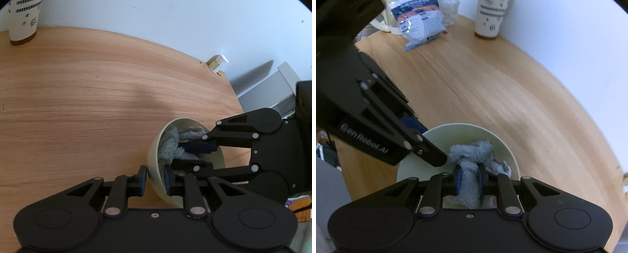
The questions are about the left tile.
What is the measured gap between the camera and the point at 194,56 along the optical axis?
438 millimetres

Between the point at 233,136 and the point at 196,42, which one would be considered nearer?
the point at 233,136

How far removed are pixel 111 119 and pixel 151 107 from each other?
8.0cm

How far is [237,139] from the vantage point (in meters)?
0.137

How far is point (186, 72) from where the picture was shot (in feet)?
1.218

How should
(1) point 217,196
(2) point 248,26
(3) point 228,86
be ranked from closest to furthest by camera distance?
(1) point 217,196
(2) point 248,26
(3) point 228,86

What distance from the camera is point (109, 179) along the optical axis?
0.580 feet

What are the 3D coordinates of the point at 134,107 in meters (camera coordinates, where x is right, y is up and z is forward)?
(-0.036, 0.041, 0.241)

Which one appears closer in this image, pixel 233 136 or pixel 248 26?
pixel 233 136

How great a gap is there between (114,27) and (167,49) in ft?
0.530

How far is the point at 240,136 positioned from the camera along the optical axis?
134 mm

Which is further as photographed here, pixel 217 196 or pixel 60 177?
pixel 60 177

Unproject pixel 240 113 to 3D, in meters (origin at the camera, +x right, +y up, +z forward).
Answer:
(0.299, 0.066, 0.463)

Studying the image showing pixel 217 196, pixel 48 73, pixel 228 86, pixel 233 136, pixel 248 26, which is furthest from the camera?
pixel 228 86

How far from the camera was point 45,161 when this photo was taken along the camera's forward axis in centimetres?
14.1

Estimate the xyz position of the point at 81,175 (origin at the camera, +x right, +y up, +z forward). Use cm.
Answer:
(-9.2, -5.3, 15.9)

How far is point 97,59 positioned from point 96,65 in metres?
0.020

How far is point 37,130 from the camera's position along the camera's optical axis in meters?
0.147

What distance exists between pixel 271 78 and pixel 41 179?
31.57 inches

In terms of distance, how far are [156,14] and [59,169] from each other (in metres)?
0.369

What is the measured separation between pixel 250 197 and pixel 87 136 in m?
0.188

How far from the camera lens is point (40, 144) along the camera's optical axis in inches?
5.64

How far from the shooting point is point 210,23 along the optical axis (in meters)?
0.311
